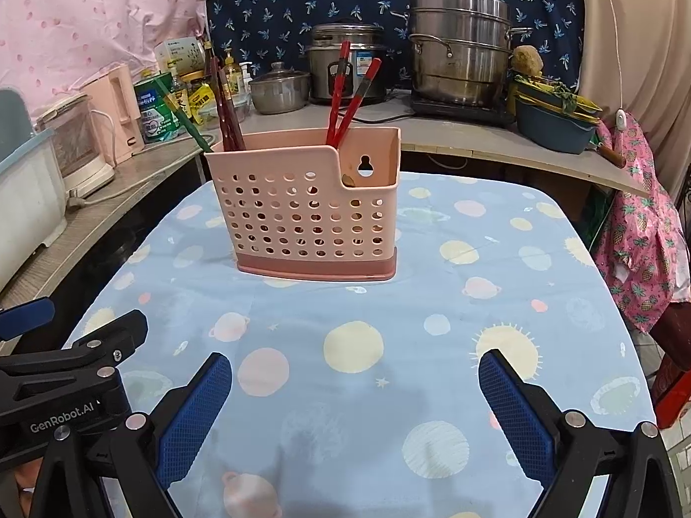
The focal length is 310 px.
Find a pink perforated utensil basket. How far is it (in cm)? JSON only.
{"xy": [294, 222], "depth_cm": 28.7}
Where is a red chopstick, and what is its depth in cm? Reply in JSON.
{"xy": [363, 88], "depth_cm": 23.7}
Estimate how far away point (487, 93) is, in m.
0.649
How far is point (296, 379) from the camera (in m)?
0.241
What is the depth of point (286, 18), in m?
0.843
